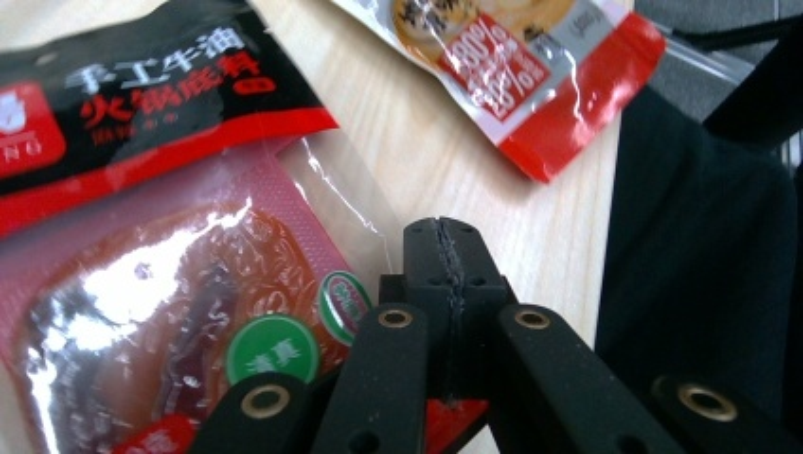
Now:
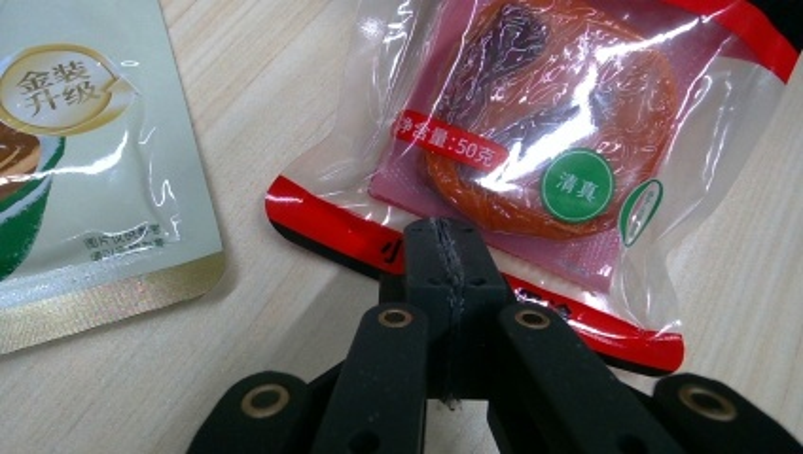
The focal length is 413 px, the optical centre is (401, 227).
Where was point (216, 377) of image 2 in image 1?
out of view
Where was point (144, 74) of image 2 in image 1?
out of view
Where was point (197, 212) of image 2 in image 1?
out of view
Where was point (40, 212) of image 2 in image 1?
out of view
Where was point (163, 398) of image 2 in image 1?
out of view
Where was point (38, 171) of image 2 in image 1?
out of view
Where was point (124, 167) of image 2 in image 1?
out of view
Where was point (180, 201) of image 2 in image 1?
out of view
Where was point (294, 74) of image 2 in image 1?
out of view
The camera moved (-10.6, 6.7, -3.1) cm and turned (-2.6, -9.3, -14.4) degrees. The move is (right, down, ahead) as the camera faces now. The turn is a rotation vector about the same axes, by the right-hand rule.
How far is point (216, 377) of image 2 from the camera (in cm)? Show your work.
Same point in image 1: out of view, so can't triangulate
Depth by eye ≈ 10.1 cm
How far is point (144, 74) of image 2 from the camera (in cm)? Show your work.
Same point in image 1: out of view, so can't triangulate
Depth by eye ≈ 11.7 cm
